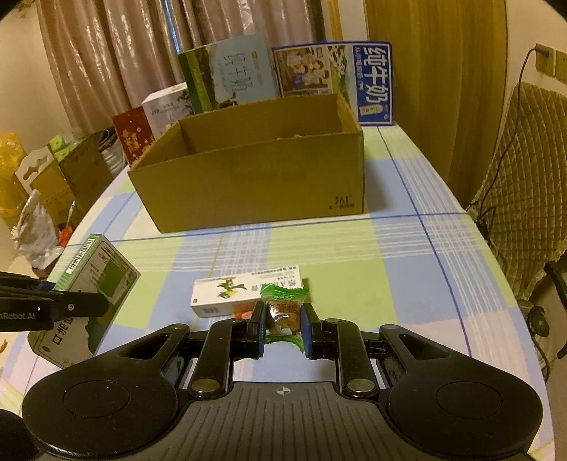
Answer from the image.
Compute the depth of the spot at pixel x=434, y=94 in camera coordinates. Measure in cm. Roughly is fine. roughly 61 centimetres
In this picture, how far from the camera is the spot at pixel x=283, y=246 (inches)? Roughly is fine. roughly 14 inches
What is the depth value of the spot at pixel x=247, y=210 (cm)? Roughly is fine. roughly 39 centimetres
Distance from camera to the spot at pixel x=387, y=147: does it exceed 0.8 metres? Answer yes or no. no
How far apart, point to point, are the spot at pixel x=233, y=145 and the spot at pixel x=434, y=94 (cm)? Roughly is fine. roughly 61 centimetres
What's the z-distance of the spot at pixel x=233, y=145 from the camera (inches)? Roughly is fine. roughly 21 inches
